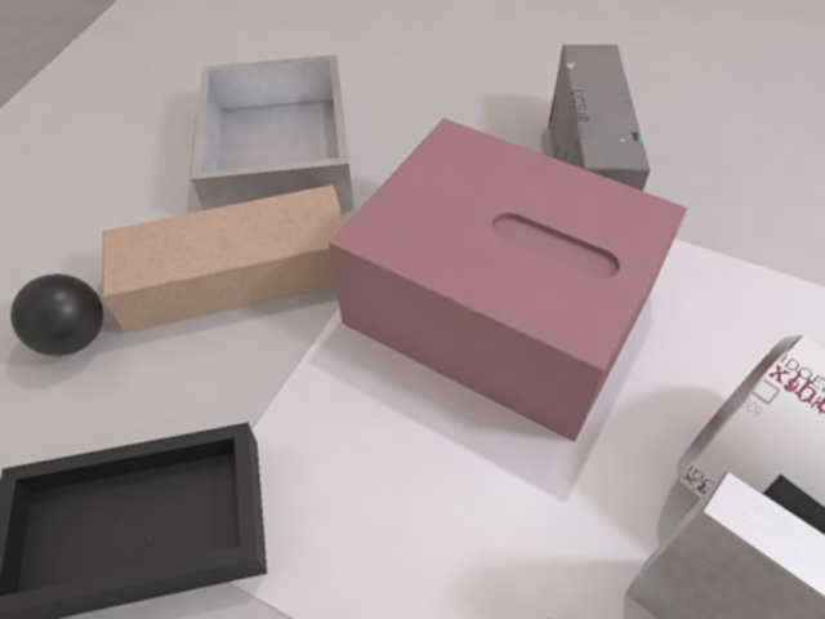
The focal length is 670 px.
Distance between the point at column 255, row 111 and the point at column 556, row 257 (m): 0.246 m
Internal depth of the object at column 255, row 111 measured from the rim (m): 0.029 m
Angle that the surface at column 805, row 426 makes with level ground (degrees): 24 deg
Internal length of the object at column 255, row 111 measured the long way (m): 0.094 m
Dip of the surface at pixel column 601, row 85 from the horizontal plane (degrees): 0 deg
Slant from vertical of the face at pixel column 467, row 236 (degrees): 90 deg
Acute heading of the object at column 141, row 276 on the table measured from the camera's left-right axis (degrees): 16 deg
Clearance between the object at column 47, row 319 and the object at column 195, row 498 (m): 0.058 m
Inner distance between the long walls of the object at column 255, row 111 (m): 0.075 m
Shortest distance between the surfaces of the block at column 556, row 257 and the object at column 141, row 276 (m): 0.009 m
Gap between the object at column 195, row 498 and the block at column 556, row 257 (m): 0.073 m
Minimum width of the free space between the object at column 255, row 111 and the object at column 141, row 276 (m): 0.013 m
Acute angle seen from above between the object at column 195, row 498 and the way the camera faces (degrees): 79 deg
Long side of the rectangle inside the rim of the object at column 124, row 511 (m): 0.088 m
